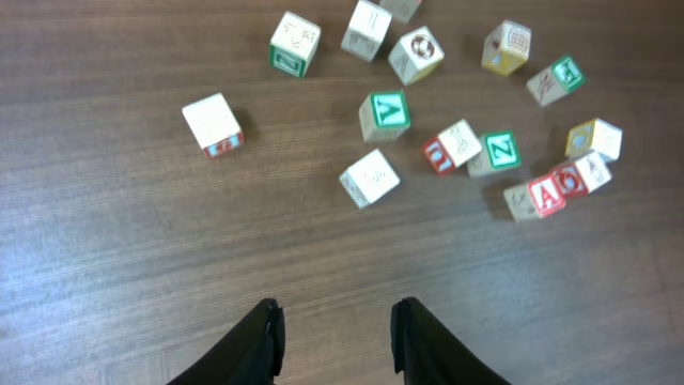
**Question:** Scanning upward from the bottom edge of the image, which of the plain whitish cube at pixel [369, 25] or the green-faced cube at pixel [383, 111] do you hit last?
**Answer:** The plain whitish cube

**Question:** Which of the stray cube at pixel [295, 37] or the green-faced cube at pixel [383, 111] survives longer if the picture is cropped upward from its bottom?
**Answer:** The stray cube

